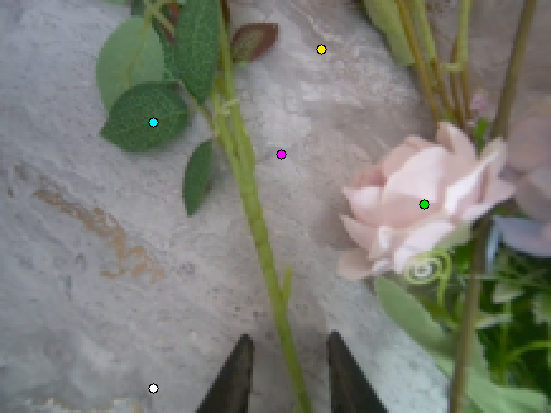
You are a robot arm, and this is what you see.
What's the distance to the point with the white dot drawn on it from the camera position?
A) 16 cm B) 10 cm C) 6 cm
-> B
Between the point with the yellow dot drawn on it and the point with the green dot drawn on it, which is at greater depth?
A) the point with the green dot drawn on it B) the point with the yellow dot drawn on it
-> B
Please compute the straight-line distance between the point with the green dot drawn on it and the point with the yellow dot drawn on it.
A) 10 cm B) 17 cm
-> A
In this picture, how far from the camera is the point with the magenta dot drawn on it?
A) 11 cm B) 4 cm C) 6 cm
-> A
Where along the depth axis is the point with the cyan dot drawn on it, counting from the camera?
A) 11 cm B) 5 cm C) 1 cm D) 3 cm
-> A
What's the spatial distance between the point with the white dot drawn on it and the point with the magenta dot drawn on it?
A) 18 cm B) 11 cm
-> B
